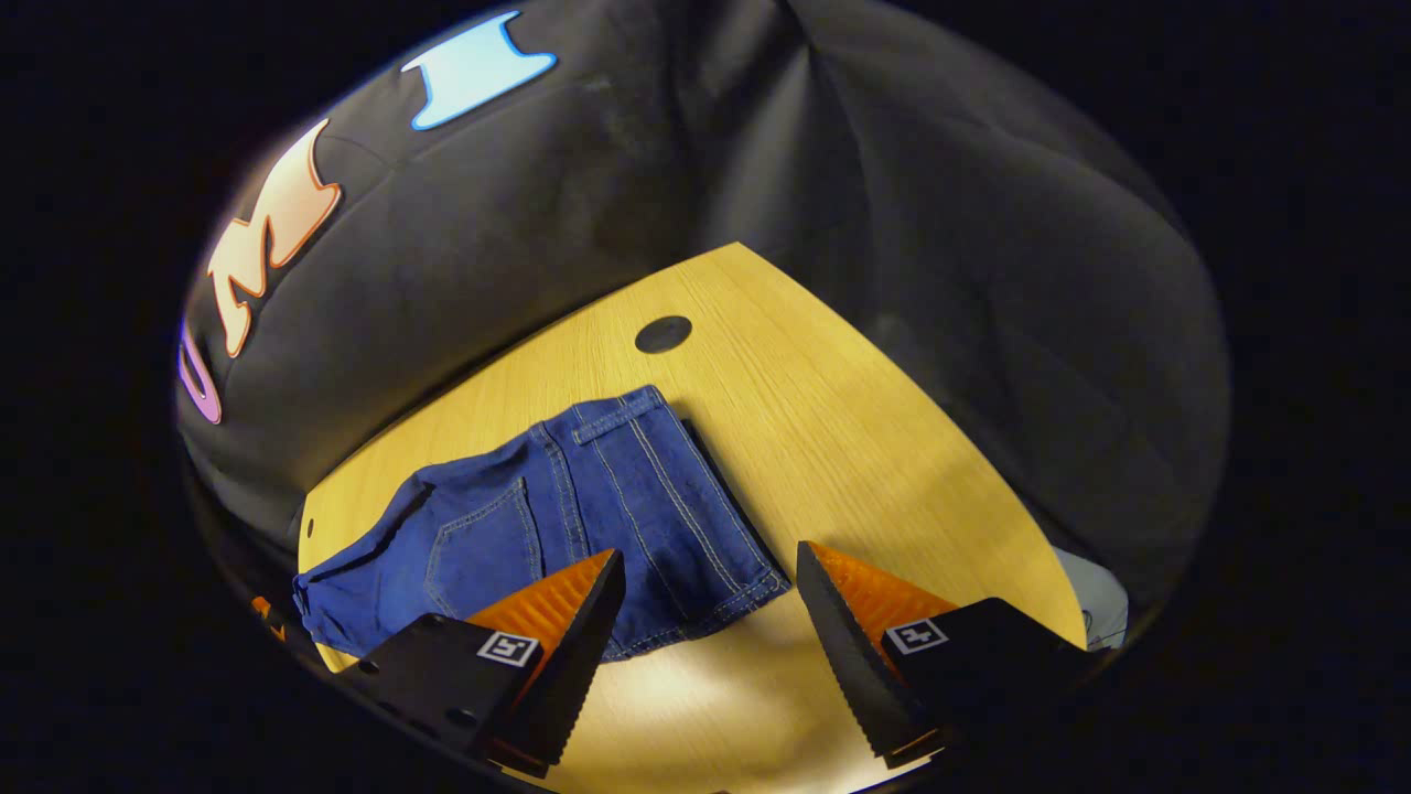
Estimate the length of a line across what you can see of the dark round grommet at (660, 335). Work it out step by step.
Real span ≈ 5.6 cm
Opposite edges: (637, 347), (690, 321)
Span in the image = √((690 - 637)² + (347 - 321)²) = 59 px
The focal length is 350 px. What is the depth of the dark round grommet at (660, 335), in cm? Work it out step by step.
Distance = focal length · real span / span in the image = 350 · 5.6 / 59 = 33.2 cm
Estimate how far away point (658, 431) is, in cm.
22.0
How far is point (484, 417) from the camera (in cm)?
33.1
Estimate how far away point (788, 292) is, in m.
0.31
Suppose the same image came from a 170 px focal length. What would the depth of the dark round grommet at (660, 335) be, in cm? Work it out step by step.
Distance = focal length · real span / span in the image = 170 · 5.6 / 59 = 16.1 cm
